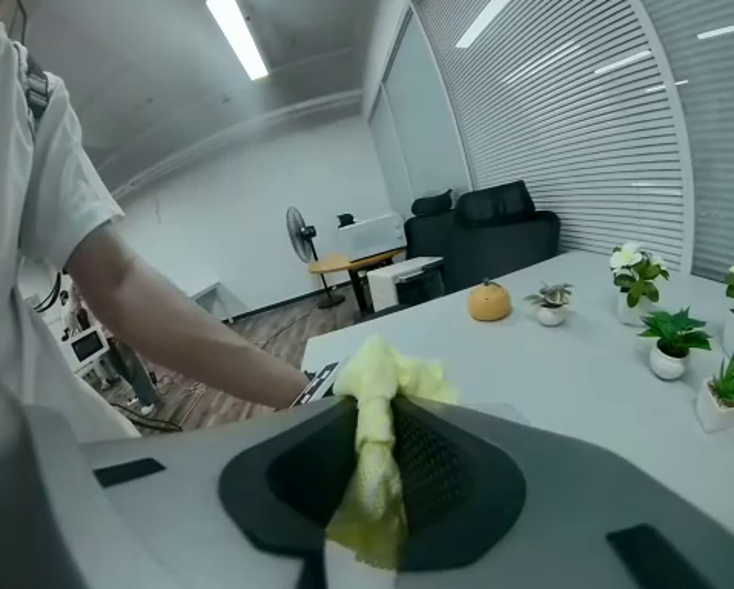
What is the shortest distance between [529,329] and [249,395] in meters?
0.493

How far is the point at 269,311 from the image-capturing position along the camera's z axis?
12.109 ft

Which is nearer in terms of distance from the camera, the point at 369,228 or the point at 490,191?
the point at 490,191

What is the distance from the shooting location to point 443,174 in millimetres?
1593

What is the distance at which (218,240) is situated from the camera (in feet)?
10.946

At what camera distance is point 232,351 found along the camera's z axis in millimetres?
211

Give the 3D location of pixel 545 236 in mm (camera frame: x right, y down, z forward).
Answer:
(682, -216, 730)

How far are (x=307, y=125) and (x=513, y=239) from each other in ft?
11.526

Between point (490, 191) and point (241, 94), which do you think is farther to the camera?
point (241, 94)

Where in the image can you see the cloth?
(373, 465)

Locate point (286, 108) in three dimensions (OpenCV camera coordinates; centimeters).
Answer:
(-115.7, -258.9, 260.1)

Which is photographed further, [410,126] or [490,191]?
[410,126]

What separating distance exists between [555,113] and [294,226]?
9.427ft

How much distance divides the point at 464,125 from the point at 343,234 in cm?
107.6

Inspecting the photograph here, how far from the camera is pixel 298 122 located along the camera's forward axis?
115.84 inches

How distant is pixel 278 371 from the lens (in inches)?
8.98

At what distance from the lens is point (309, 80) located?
2313mm

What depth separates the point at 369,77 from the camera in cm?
215.7
